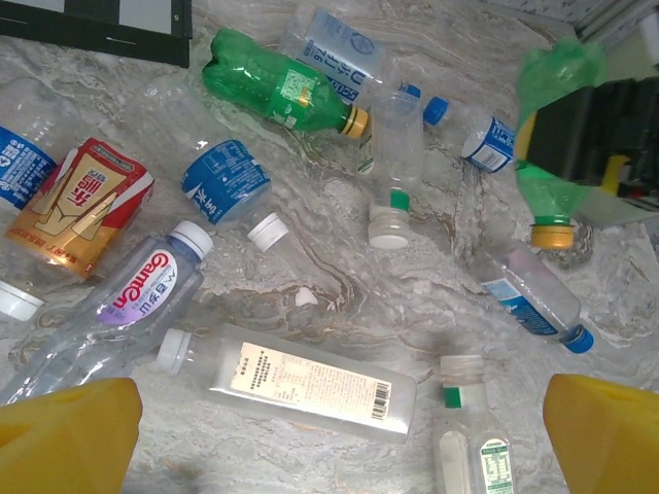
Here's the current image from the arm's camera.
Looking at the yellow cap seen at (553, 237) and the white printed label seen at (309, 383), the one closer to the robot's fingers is the white printed label.
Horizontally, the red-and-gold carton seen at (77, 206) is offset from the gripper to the left.
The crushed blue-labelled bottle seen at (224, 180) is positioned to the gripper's left.
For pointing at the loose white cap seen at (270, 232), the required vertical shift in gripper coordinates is down.
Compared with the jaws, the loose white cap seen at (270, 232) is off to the left.
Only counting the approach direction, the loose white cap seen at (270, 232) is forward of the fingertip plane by 0.238 m.
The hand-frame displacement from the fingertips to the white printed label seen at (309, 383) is 0.022 m left, 0.150 m down and 0.159 m forward.
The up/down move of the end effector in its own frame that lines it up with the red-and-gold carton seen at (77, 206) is 0.020 m down.
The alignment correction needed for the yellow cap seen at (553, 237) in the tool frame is 0.167 m right and 0.056 m down.
